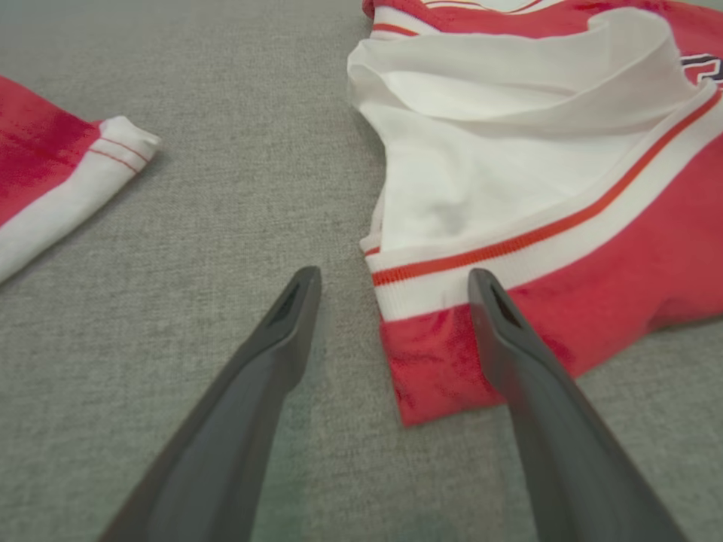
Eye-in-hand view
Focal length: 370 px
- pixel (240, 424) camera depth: 7 cm
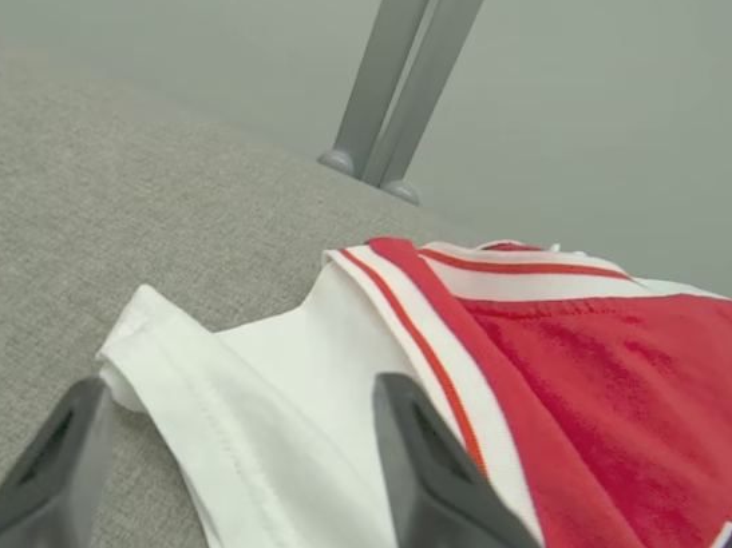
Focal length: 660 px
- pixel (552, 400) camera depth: 21 cm
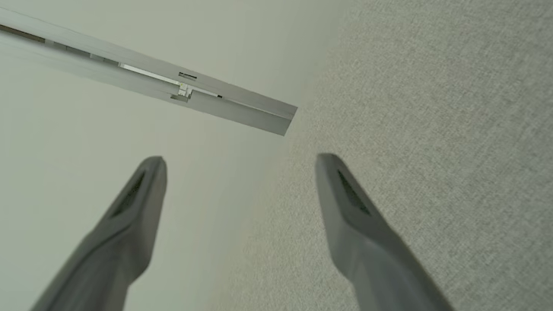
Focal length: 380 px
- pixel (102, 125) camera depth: 75 cm
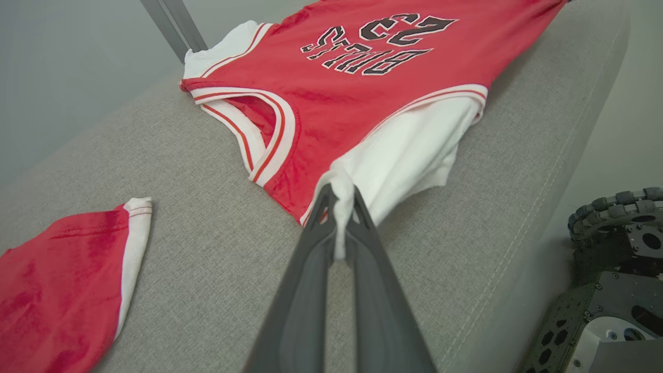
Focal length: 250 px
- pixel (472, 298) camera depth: 18 cm
